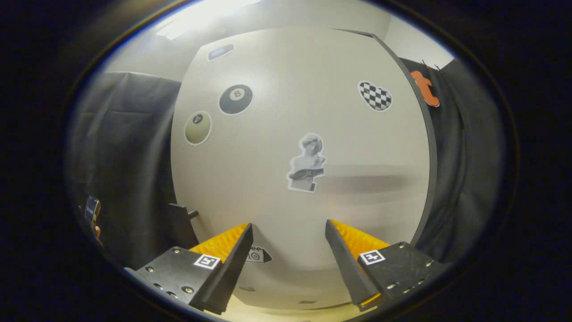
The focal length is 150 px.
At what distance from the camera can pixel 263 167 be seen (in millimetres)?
153

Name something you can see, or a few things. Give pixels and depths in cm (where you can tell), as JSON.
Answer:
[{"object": "big flat cream-white cabinet door", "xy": [286, 134]}, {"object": "black eight-ball sticker", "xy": [235, 99]}, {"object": "pale round sticker", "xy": [197, 128], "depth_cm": 15.7}, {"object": "knob", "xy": [193, 214]}, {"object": "checkered heart-ish sticker", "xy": [376, 96]}, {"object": "grey statue-bust sticker", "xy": [308, 163]}]

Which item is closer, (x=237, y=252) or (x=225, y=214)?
(x=237, y=252)

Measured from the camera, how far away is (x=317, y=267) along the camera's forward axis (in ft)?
0.494

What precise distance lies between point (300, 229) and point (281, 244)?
3.4 centimetres

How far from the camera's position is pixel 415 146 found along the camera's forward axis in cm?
14.5

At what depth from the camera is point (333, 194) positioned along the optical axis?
0.490 ft

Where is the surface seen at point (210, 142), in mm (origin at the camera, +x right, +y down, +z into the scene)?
(-95, -34, 156)

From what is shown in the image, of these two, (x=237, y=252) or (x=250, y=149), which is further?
(x=250, y=149)

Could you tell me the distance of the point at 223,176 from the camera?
15.5 cm

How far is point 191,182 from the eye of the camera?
0.156 m

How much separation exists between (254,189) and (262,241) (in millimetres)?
74

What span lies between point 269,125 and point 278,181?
0.070 m

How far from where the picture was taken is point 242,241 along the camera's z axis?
0.110 metres

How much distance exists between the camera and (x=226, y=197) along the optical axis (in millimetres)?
154

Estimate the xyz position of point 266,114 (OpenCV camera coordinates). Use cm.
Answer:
(-2.7, -6.7, 15.3)

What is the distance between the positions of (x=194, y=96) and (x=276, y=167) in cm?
17.6
